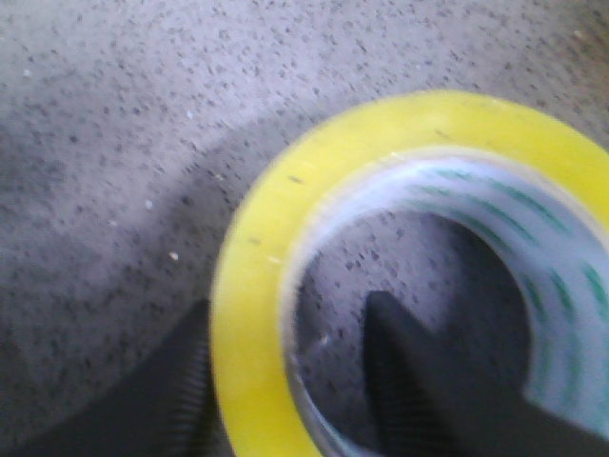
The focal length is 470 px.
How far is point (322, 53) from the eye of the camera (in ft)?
0.573

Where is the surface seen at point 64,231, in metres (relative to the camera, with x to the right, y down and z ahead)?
(-0.079, 0.008, 0.154)

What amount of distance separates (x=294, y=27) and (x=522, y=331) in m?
0.133

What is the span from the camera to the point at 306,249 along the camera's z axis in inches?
4.06

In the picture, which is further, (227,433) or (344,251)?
(344,251)

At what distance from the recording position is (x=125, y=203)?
0.158 meters

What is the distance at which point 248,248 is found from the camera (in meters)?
0.100

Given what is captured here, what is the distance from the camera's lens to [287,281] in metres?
0.100

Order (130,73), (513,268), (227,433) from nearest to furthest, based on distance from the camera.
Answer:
(227,433), (513,268), (130,73)

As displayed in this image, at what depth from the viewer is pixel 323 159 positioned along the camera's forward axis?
0.345 feet

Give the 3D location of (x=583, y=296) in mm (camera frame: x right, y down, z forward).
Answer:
(71, 23, 119)

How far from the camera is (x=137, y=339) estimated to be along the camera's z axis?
0.483 ft

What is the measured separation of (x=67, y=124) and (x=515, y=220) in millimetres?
148

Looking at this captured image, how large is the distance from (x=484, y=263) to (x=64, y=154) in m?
0.146

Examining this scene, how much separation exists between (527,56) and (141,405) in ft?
0.565

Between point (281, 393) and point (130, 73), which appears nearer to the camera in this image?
point (281, 393)

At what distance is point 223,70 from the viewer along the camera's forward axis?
0.172 metres

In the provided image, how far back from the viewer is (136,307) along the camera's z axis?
0.491 feet

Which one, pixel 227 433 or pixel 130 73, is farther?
pixel 130 73

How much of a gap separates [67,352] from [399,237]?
0.112 metres

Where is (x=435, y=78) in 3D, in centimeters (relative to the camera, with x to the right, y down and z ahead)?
(4.8, -4.7, 17.1)

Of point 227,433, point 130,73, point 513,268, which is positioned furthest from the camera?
point 130,73

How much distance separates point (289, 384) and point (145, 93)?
0.119m
